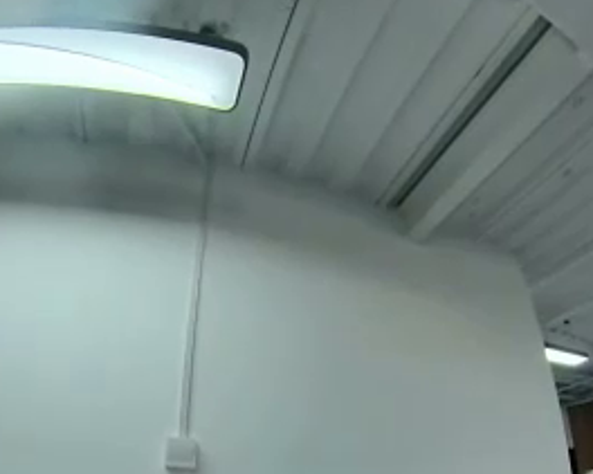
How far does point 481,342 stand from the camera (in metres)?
1.503

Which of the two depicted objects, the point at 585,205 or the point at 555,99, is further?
the point at 585,205

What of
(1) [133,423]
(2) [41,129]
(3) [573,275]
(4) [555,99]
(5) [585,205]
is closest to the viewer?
(1) [133,423]

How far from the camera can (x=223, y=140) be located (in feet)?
5.146

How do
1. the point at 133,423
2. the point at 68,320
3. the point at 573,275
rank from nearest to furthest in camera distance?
the point at 133,423, the point at 68,320, the point at 573,275

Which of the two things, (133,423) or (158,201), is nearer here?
(133,423)

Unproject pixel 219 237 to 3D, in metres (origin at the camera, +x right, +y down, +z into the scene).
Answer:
(-0.304, -0.007, 1.348)

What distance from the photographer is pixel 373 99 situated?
145.0cm

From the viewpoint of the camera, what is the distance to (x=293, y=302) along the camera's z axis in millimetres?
1263

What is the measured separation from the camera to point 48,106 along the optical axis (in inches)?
51.99

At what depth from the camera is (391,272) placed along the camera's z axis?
5.125ft

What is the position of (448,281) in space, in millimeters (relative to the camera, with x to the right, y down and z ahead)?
(786, 201, 1684)

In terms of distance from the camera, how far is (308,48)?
4.243 feet

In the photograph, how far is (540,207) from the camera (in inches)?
74.27

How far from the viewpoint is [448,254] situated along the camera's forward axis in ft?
6.014

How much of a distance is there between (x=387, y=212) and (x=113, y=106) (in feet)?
4.589

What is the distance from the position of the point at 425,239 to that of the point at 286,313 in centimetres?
100.4

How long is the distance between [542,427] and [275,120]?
1.961m

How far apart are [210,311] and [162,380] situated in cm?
29.5

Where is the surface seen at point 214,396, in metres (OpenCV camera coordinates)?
(-0.256, 0.477, 0.932)

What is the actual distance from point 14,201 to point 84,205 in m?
0.296

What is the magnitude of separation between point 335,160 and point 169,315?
1065 millimetres

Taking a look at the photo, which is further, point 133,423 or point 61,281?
point 61,281
